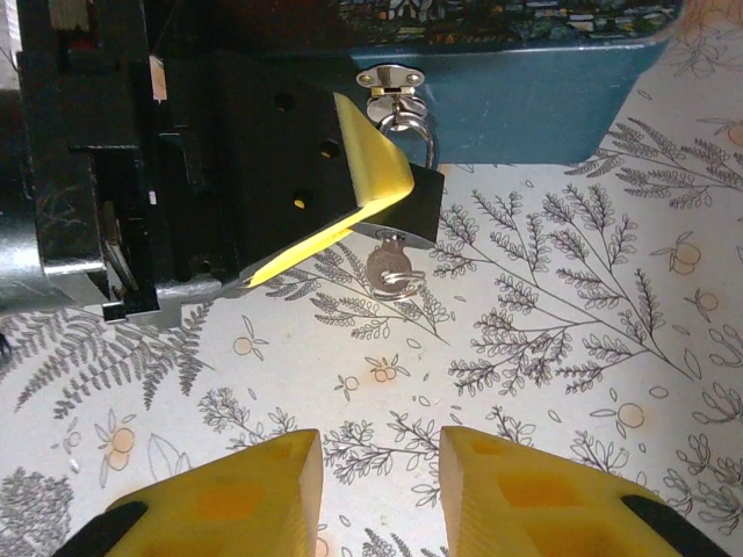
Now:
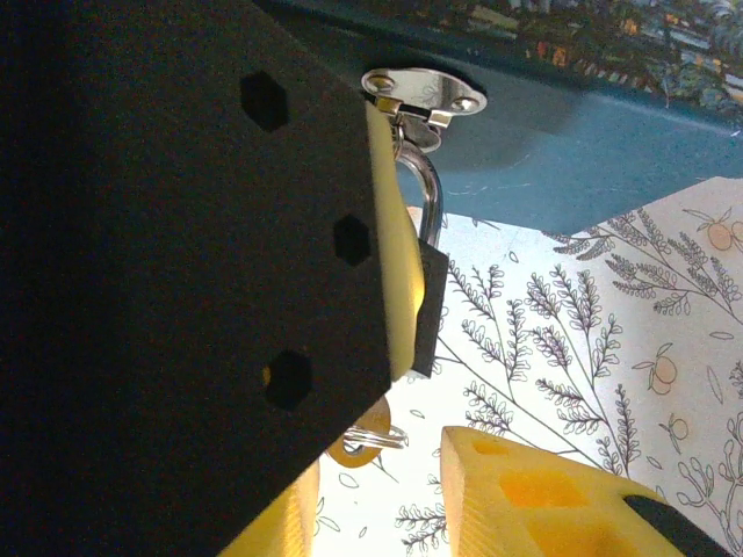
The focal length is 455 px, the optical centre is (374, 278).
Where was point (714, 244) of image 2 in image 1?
[736, 142]
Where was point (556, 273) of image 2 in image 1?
[568, 190]
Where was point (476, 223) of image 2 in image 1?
[496, 165]
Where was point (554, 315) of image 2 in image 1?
[569, 221]
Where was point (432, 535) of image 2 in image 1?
[477, 381]
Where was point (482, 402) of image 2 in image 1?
[510, 288]
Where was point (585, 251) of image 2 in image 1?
[595, 170]
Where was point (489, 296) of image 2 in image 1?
[510, 214]
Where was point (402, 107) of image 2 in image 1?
[385, 90]
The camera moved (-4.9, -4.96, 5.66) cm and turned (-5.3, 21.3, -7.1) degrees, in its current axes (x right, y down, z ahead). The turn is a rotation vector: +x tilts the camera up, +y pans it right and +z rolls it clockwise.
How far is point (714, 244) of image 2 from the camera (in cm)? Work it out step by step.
In image 1: (736, 142)
Lens distortion: small
With the camera's turn undone = (736, 142) rotated by (5.3, -21.3, 7.1) degrees = (533, 154)
Parallax in x = 533 - 714 = -181 px
Pixels from centre = 533 - 374 = 159 px
Depth = (focal length * move right - pixels from centre * move ahead) / parallax = (455 * (-4.9) - 159 * 5.66) / (-181) = (-2229.5 - 899.94) / (-181) = -3129.44 / (-181) = 17.3 cm
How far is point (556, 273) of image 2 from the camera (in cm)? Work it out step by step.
In image 1: (568, 190)
Lens distortion: small
With the camera's turn undone = (568, 190) rotated by (5.3, -21.3, 7.1) degrees = (401, 168)
Parallax in x = 401 - 556 = -155 px
Pixels from centre = 401 - 374 = 27 px
Depth = (focal length * move right - pixels from centre * move ahead) / parallax = (455 * (-4.9) - 27 * 5.66) / (-155) = (-2229.5 - 152.82) / (-155) = -2382.32 / (-155) = 15.4 cm
